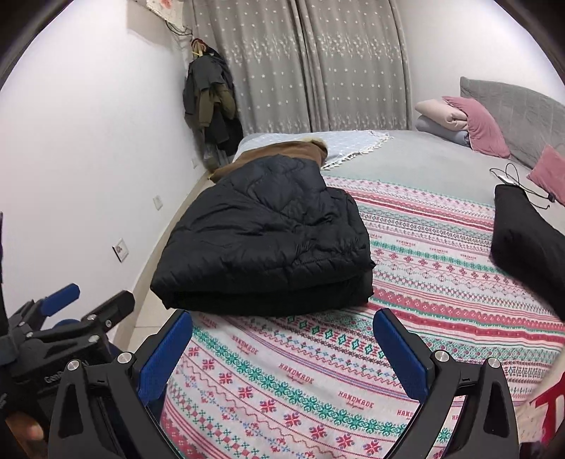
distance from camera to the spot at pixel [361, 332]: 23 centimeters.
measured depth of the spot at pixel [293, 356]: 22 centimeters.
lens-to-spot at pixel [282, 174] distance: 39 centimeters.
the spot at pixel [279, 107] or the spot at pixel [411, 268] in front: The spot at pixel [411, 268].
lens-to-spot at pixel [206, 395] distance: 19 centimeters.
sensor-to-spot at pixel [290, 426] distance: 16 centimeters.
